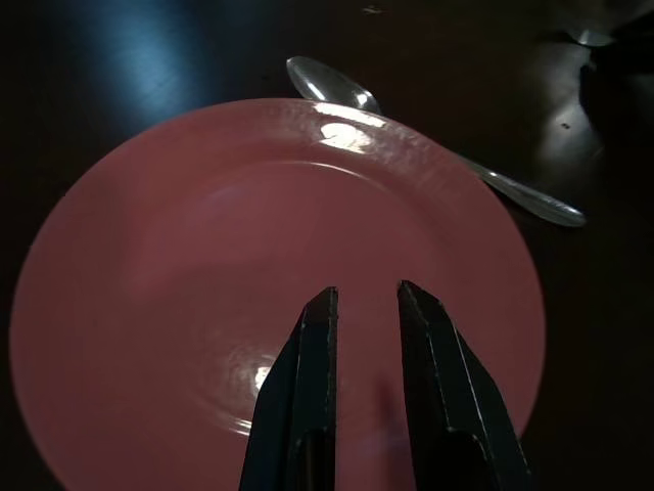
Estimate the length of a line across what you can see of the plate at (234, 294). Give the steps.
Physical size: about 20.9 cm
Endpoints: (15, 294), (542, 294)
Apparent size = 542 - 15 = 527 px
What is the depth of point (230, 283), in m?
0.18
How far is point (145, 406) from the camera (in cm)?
14.5
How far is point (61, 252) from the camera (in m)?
0.17
